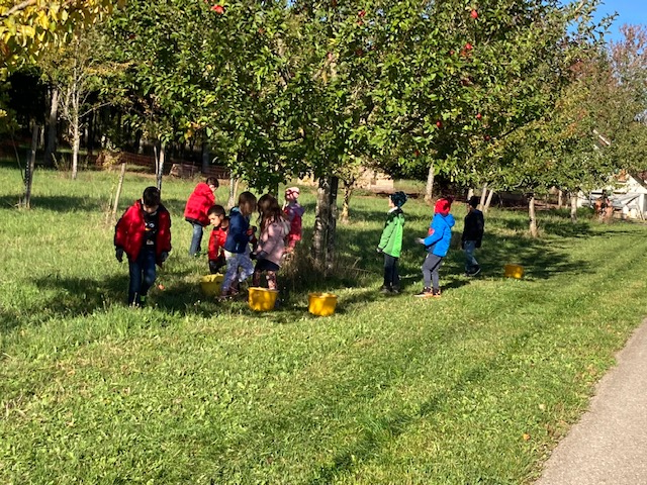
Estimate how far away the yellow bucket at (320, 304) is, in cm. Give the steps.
Endpoints: (308, 304), (336, 304)
Physical span: about 36.0 cm
Span in the image = 336 - 308 = 28 px
Focal length: about 680 px
Distance = focal length * physical span / span in the image = 680 * 36.0 / 28 = 874.3 cm
